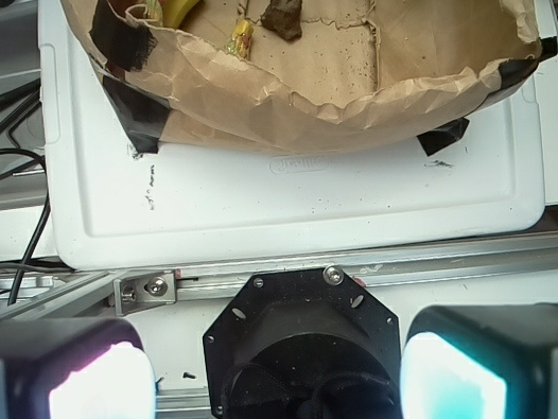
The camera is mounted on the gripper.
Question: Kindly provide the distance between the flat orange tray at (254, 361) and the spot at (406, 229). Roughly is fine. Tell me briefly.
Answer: I don't see any flat orange tray in this image.

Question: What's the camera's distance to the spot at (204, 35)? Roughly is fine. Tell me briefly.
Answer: 28 centimeters from the camera.

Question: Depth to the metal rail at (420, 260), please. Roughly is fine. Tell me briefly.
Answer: It's 27 centimeters away.

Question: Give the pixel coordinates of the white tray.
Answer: (293, 207)

